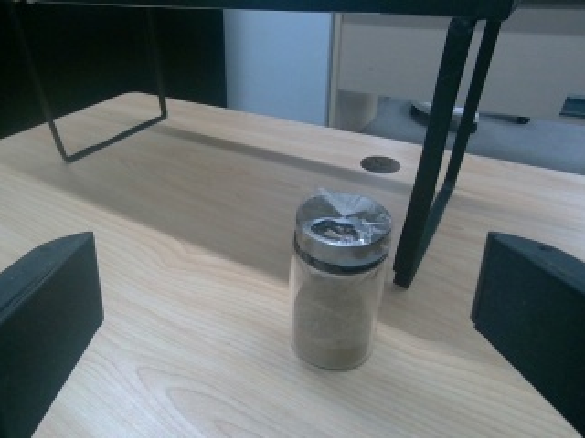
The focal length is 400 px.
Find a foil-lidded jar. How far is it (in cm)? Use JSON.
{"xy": [342, 238], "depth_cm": 23.3}
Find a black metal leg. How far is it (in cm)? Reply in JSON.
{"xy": [70, 159], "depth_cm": 61.6}
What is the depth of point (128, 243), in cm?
43.2
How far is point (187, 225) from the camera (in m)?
0.457
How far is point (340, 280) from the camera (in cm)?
24.2
